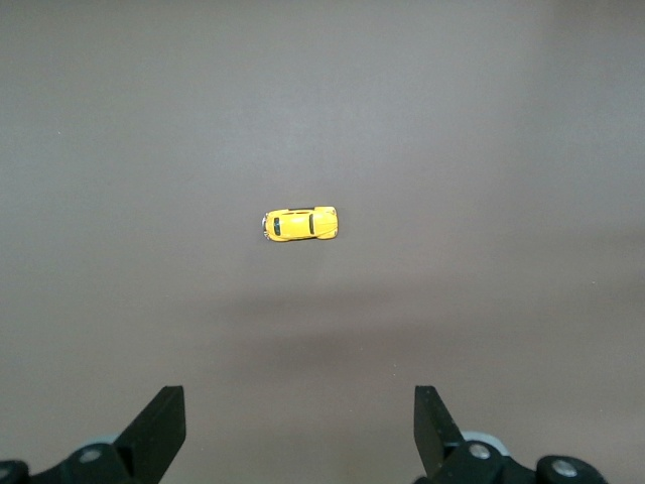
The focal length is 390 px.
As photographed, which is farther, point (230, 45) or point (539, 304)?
point (539, 304)

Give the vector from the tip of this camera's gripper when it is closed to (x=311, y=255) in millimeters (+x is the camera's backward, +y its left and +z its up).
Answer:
(-434, 11, 48)

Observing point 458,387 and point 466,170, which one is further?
point 458,387

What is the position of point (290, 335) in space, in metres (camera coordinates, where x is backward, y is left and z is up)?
(-0.615, 0.055, -0.140)

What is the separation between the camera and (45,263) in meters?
0.59

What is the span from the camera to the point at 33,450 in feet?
2.07

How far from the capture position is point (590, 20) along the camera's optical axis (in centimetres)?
55.8

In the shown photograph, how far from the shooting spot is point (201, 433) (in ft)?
2.08

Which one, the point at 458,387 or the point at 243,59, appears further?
the point at 458,387

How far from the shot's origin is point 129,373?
0.62 m

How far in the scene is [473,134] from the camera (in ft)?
1.90

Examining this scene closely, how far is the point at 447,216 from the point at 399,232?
77mm

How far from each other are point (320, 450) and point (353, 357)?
6.68 inches

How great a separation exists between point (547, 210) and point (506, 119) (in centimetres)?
15.3

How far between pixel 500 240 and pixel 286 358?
0.38 metres

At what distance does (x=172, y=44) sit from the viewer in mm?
551

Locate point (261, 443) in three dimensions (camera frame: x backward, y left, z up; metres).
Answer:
(-0.639, 0.105, -0.324)

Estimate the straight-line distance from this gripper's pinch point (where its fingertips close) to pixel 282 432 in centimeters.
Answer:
53.5

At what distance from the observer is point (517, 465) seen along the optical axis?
106 mm

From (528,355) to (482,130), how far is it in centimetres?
36.5

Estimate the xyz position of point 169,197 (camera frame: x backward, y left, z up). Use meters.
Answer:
(-0.581, 0.232, 0.073)

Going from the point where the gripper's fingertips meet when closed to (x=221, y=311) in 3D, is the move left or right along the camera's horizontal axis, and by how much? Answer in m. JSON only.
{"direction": "left", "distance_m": 0.152}

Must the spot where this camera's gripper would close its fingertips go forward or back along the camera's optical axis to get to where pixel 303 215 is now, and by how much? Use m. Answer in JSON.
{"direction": "forward", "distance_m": 0.401}

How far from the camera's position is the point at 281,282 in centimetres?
60.4

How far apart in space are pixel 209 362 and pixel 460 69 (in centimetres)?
58.5
